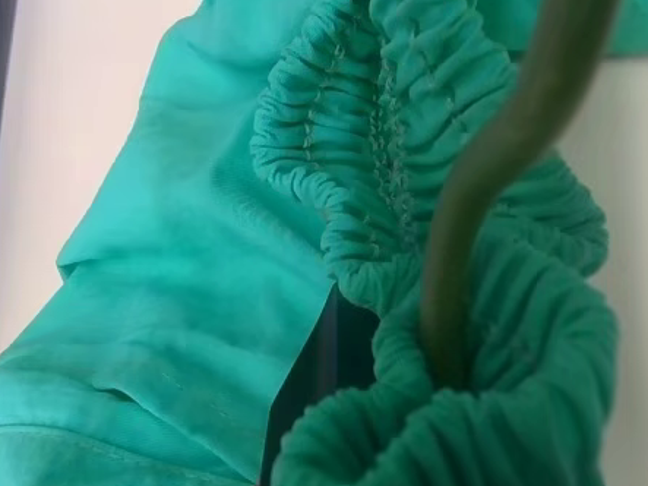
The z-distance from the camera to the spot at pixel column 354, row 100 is 3.5 inches.
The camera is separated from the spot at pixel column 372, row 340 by 2.7 inches.
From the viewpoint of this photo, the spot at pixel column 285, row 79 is 3.5 inches away.
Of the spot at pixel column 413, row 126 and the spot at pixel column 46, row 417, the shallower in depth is the spot at pixel column 413, row 126.
